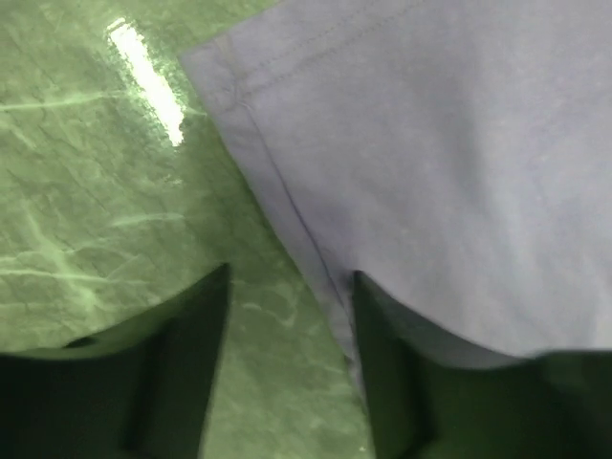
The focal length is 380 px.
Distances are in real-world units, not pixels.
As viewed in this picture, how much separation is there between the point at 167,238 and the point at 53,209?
0.138 feet

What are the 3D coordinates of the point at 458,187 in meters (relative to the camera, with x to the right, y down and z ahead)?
(0.062, -0.018, 0.149)

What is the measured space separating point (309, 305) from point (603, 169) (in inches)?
5.31

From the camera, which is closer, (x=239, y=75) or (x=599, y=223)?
(x=239, y=75)

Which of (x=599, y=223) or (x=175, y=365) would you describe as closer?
(x=175, y=365)

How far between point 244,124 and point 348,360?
11.6cm

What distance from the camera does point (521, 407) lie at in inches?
1.55

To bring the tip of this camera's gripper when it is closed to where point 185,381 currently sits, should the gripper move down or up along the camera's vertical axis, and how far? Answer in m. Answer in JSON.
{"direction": "down", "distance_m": 0.022}

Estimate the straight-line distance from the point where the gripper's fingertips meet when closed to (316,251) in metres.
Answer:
0.015

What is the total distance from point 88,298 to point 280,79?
0.116 metres

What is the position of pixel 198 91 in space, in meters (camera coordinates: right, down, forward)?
(-0.036, -0.048, 0.127)

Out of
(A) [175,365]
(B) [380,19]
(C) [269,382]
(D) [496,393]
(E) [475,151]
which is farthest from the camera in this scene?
(C) [269,382]

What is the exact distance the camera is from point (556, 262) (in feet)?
0.550

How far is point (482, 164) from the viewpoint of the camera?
0.147 m

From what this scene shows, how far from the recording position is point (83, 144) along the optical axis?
13.0 cm

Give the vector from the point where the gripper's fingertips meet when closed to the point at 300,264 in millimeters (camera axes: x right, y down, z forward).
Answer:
(4, -4, 6)

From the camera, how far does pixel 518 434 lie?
40 millimetres

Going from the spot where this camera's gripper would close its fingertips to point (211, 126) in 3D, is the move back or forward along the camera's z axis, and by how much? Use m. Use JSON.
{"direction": "back", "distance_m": 0.018}

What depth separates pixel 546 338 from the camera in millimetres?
184

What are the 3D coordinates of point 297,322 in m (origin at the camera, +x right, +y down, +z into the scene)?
(-0.003, 0.040, 0.166)

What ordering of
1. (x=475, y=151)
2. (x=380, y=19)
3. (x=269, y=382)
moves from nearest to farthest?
(x=380, y=19)
(x=475, y=151)
(x=269, y=382)

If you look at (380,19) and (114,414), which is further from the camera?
(380,19)

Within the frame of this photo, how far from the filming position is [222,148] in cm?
13.5

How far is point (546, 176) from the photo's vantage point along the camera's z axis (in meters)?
0.151

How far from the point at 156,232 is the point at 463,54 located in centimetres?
13.0

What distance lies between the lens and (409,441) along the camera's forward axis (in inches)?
2.80

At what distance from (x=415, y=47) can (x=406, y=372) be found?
0.109 m
